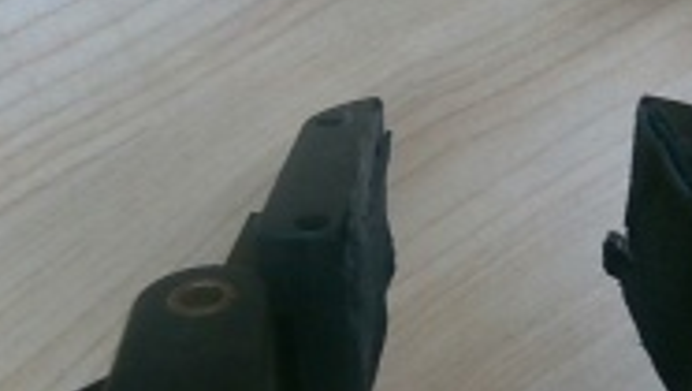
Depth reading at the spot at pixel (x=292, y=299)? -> 0.084 m.
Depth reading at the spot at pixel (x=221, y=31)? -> 0.176 m.
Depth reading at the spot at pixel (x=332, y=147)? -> 0.104 m.
